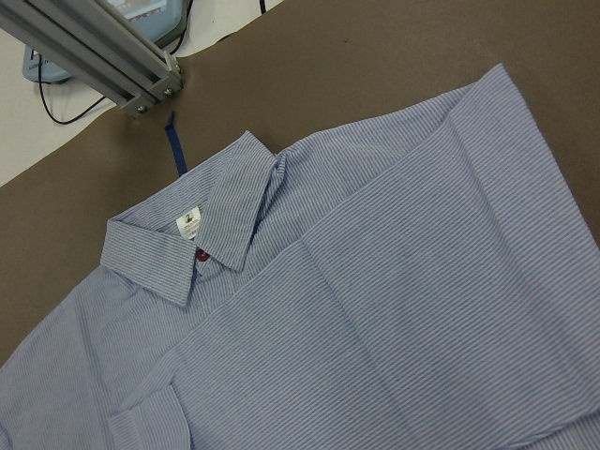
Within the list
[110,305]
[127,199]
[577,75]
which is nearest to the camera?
[577,75]

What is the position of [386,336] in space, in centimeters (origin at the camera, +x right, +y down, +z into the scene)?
(5.9, 7.8, 29.9)

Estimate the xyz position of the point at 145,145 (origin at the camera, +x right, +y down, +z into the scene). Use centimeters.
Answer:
(-15.6, -7.8, 43.5)

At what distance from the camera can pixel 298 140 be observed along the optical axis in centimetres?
37.2

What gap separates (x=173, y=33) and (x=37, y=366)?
43.7 centimetres

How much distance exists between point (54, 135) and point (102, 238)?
0.325 metres

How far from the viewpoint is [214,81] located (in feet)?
1.382

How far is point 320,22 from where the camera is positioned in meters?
0.392

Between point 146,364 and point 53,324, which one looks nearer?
point 146,364

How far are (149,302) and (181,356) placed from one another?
6.0cm

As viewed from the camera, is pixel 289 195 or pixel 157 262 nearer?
pixel 289 195

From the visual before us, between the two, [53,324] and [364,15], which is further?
[53,324]

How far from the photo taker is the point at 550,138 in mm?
297

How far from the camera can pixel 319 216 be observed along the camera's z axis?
1.132 ft

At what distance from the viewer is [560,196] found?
0.891 feet

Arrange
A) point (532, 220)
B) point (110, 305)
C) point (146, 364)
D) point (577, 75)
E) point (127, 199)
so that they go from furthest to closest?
1. point (127, 199)
2. point (110, 305)
3. point (146, 364)
4. point (577, 75)
5. point (532, 220)

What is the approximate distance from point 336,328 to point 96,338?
9.09 inches

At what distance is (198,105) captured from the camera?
42.2 centimetres

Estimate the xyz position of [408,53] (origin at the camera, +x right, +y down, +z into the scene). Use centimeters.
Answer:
(8.7, -13.8, 35.3)

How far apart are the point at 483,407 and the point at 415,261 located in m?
0.100

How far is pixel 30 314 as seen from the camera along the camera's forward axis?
439mm

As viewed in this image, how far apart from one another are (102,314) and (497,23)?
41.6cm

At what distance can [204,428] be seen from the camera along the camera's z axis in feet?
1.101
